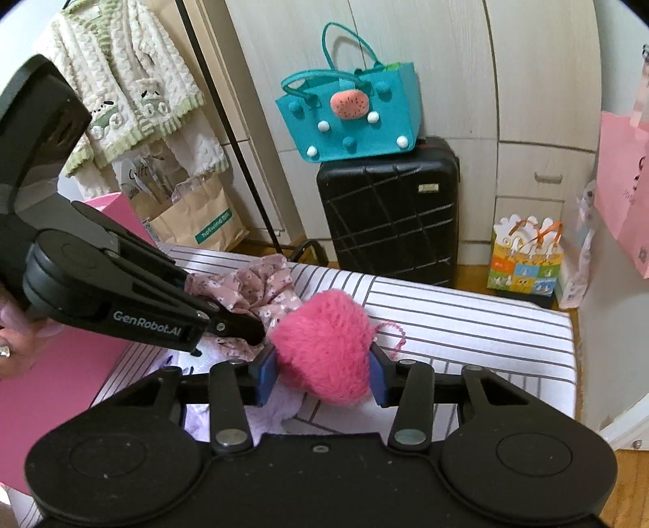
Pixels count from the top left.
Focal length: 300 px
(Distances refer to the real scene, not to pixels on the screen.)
Prompt: how far is it the spot at (421, 70) to the spot at (191, 140)
Round it.
Response: 84 centimeters

Prompt: Estimate how far from the lens the spot at (180, 88) is. Round it.
Response: 78 centimeters

Prompt: Find a fuzzy pink heart. Give the pixel, then the depth in centimetres.
Response: (325, 349), 14 centimeters

Prompt: Find a striped bed and give the pixel.
Response: (467, 325)

Prompt: Answer this for the image: the paper bag seen at (203, 223) closer to the camera than the spot at (428, 379)? Yes or no?
Response: no

